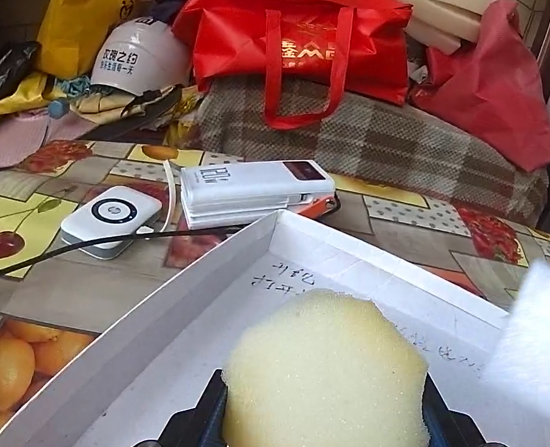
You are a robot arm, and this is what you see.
How much farther than the fruit-print tablecloth located at column 22, row 277 is the bench located at column 22, row 234 from the camera?
By about 4 centimetres.
What's the camera depth reading for the white box located at column 228, row 252?
The white box located at column 228, row 252 sits about 25 centimetres away.
Tell me how far it is between the bench located at column 22, row 234 and the yellow sponge located at column 325, row 410.
That's roughly 29 centimetres.
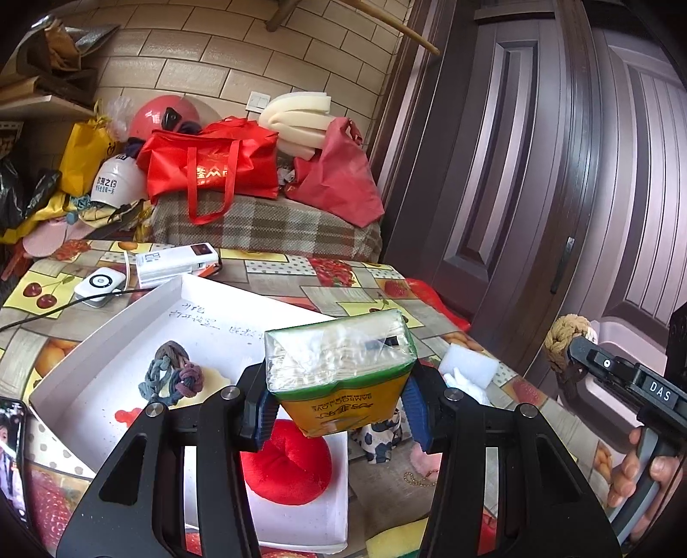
How much farther than the surface at column 420, row 498 is the surface at column 241, row 214 from the camera?
By about 51 centimetres.
What's the camera depth reading for the red plush cushion located at column 288, row 468?
The red plush cushion located at column 288, row 468 sits about 14 centimetres away.
Tell me how far it is between the power bank located at column 176, row 262 and the red plush cushion located at column 288, row 468.
That's roughly 36 centimetres.
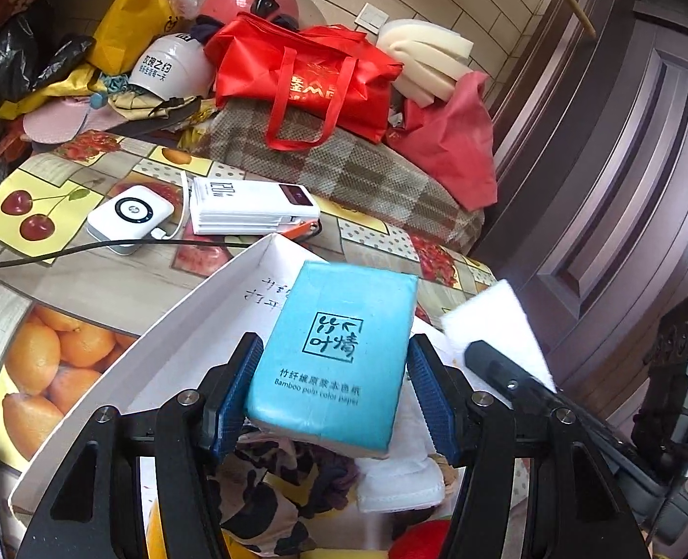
How much farther than the white box located at column 220, row 290 is the surface at column 255, row 193 from the camera?
By about 10 centimetres.
What's the camera depth reading for the turquoise tissue pack located at column 333, row 358?
The turquoise tissue pack located at column 333, row 358 sits about 10 centimetres away.
Tell me how far it is between the turquoise tissue pack located at column 333, row 358 and the white box located at column 220, row 290.
That's roughly 16 centimetres.
